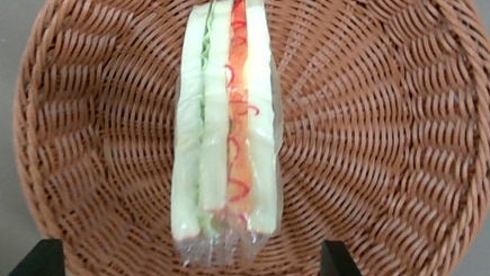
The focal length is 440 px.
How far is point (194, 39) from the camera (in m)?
0.25
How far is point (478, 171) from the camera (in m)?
0.26
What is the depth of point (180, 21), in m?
0.29
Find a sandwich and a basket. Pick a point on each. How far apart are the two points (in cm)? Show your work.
Sandwich: at (225, 128), depth ≈ 21.2 cm
Basket: at (91, 56), depth ≈ 28.8 cm
Difference in the image plane ≈ 9.9 cm
Depth difference = 28.8 − 21.2 = 7.6 cm
Distance = √(difference in the image plane² + depth difference²) = √(9.9² + 7.6²) = 12.5 cm
